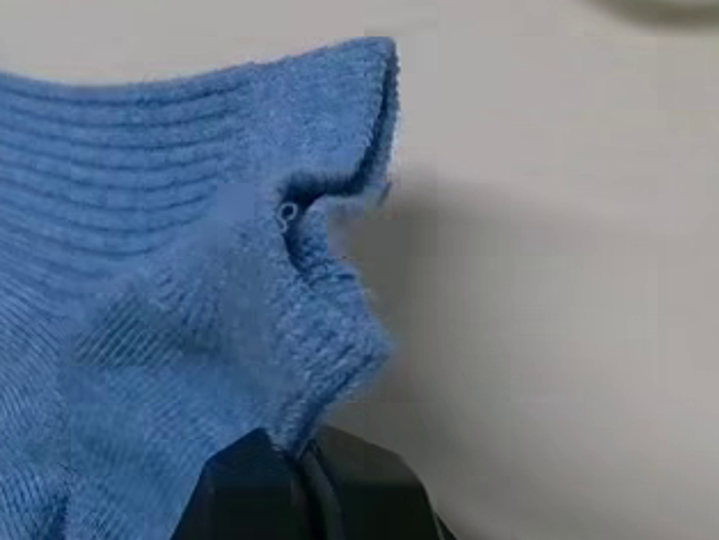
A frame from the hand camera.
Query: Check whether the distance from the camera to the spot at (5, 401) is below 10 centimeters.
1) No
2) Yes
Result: 1)
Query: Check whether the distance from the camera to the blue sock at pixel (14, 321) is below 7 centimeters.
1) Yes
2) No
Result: 2)
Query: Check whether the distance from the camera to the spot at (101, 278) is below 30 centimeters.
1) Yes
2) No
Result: 1)
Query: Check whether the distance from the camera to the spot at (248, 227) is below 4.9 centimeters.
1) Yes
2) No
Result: 2)
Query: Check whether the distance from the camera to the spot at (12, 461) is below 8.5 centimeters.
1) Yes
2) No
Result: 2)
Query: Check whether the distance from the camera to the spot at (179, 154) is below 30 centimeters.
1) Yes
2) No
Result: 1)
